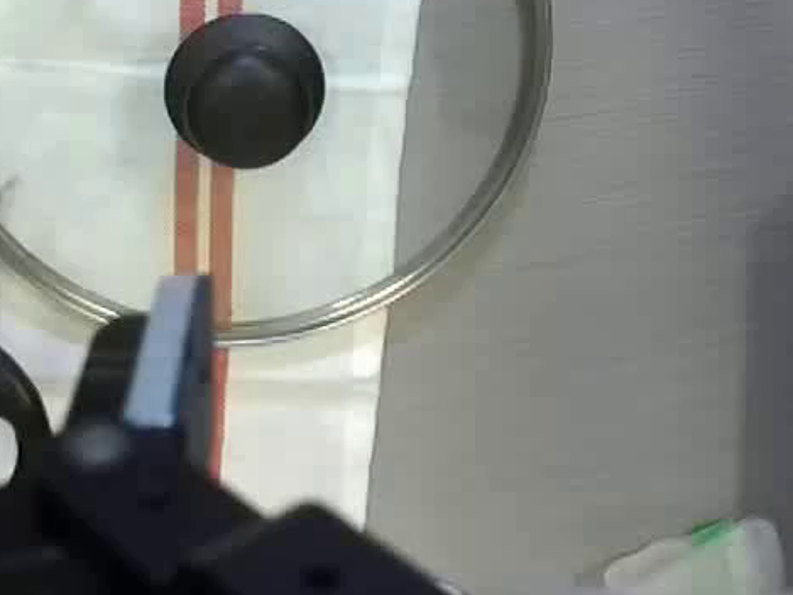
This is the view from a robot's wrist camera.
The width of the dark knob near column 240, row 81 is 6 cm.
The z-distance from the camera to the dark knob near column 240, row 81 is 43 cm.
